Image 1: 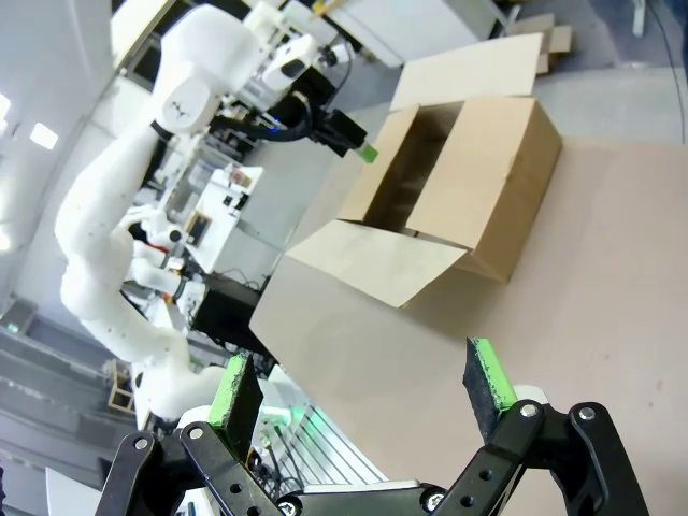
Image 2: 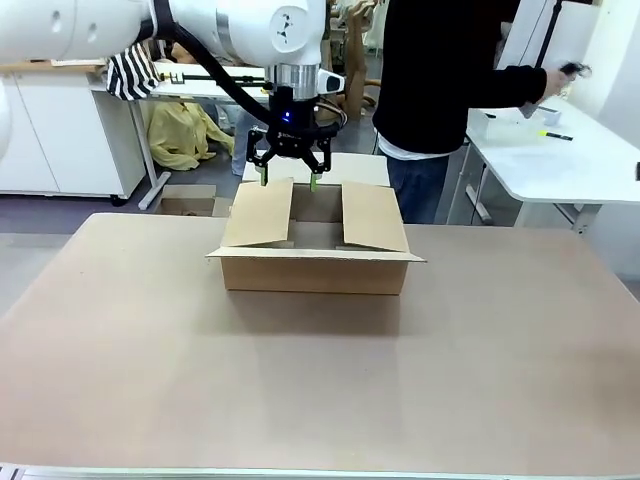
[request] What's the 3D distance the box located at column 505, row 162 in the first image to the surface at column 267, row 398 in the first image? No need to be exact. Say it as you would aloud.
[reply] seventy-nine centimetres
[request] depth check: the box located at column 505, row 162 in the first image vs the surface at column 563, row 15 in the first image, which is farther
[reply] the surface at column 563, row 15 in the first image
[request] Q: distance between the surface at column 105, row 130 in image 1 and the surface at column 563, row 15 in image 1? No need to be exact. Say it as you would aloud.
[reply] six hundred two centimetres
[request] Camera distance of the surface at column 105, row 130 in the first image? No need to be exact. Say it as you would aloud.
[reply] five hundred one centimetres
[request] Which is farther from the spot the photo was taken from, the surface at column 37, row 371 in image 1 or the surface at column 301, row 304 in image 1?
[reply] the surface at column 37, row 371 in image 1
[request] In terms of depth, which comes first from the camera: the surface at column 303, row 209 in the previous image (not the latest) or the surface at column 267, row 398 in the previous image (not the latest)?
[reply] the surface at column 267, row 398 in the previous image (not the latest)
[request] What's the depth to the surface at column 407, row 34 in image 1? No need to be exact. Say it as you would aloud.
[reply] two hundred thirty-eight centimetres
